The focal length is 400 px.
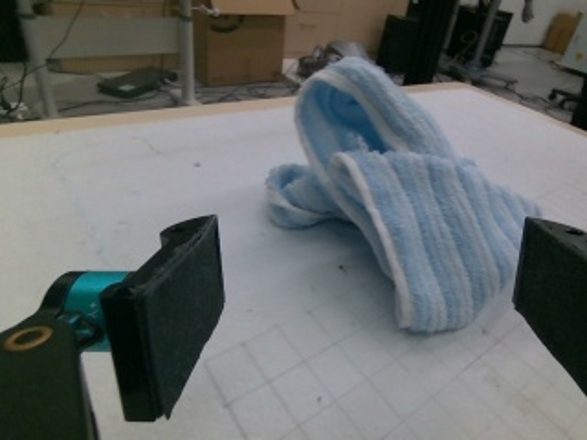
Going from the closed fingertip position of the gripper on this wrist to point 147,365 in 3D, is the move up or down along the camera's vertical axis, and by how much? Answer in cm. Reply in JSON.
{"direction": "down", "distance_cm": 1.7}

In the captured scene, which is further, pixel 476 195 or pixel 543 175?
pixel 543 175

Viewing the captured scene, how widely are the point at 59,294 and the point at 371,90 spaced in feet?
0.62

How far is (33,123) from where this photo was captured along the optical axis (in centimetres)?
36.2

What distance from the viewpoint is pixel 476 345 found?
20.5 cm

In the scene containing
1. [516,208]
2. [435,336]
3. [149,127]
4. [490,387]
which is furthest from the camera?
[149,127]

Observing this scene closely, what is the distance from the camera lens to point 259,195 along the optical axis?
0.996ft

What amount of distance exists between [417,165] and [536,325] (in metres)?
0.14

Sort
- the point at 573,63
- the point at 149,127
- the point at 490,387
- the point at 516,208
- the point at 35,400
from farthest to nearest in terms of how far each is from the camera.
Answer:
the point at 573,63 → the point at 149,127 → the point at 516,208 → the point at 490,387 → the point at 35,400

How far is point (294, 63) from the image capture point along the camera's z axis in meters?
2.76

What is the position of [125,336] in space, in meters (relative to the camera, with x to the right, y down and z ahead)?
(-0.027, 0.019, 0.068)

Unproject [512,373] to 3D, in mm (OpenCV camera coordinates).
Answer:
(112, 78, 192)

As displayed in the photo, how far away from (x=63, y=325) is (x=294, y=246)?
19.7 cm

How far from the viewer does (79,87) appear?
83.30 inches

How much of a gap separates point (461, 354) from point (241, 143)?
0.26m

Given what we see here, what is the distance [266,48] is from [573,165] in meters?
2.29

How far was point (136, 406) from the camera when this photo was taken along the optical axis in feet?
0.23

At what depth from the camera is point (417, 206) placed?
21.1 centimetres

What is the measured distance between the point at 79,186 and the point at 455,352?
0.868 ft

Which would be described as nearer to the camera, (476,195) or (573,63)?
(476,195)

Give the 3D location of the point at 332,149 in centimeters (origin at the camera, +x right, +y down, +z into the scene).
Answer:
(2.5, -4.4, 24.5)

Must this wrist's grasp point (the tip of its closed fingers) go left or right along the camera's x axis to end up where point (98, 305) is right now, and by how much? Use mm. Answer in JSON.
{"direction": "left", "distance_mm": 58}

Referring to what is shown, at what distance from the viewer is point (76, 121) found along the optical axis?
375 millimetres

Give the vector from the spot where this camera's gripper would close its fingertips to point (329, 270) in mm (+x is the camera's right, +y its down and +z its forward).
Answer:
(2, 23, 130)

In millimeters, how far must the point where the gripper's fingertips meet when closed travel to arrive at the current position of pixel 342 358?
100

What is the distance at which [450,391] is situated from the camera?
0.596ft

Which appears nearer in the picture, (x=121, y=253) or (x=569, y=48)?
(x=121, y=253)
